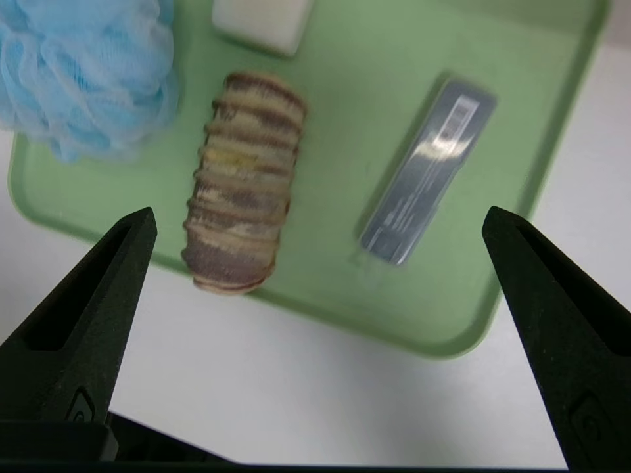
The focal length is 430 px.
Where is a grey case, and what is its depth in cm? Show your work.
Location: (430, 171)
Edge pixels: (380, 258), (475, 85)
Apparent size = sqrt((475 - 380)^2 + (258 - 85)^2) = 197 px
Physical size: about 12.6 cm
Distance from the camera = focal length * physical size / apparent size = 430 * 12.6 / 197 = 27.5 cm
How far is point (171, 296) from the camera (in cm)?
34.1
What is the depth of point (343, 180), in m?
0.30
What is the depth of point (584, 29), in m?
0.26
